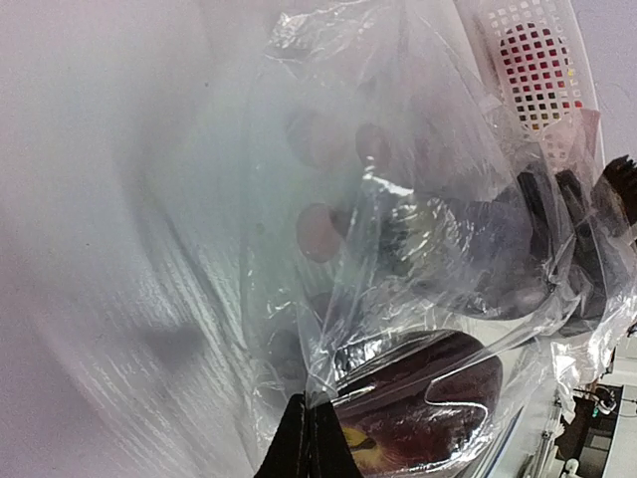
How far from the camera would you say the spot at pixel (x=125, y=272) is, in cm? 9.8 centimetres
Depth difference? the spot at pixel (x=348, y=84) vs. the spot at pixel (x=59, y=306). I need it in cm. 8.2 centimetres
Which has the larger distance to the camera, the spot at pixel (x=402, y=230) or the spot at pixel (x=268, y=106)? the spot at pixel (x=402, y=230)
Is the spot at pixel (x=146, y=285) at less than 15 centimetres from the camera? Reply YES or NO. YES
